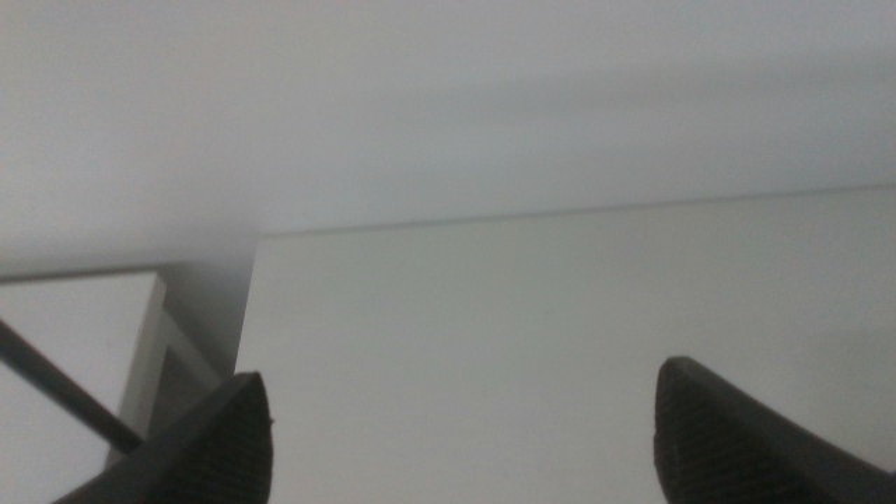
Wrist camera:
Q1. how far is the dark rod seen at (58,385) in front of gripper along the direction its pointing
Use mm. Number only.
A1. 261

Q2. Should you shift left or right to be lined up with the dark rod seen at (58,385)?
A2. left

